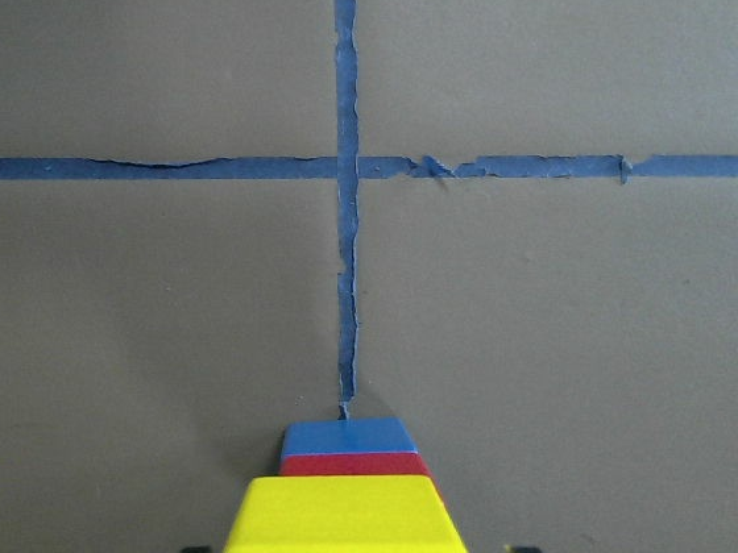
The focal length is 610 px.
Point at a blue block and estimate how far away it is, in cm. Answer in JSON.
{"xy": [364, 428], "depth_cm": 25.5}
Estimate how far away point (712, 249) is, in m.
0.28
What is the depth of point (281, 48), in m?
0.28
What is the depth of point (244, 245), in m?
0.28
